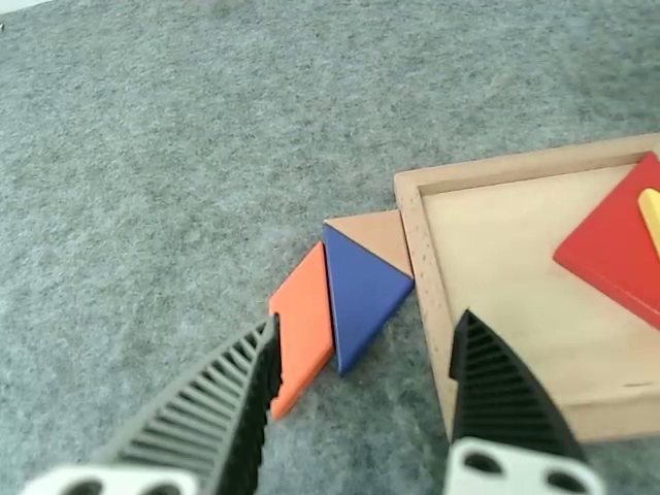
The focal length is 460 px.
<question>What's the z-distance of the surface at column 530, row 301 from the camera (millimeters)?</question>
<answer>~180 mm</answer>
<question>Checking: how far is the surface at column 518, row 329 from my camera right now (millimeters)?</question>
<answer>~176 mm</answer>
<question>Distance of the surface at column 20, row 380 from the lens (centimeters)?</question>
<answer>~19.9 cm</answer>
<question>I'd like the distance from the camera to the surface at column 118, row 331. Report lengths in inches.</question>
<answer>~8.0 in</answer>
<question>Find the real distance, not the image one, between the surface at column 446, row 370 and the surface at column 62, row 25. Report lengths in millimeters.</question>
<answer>~349 mm</answer>
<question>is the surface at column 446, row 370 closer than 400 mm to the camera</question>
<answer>yes</answer>
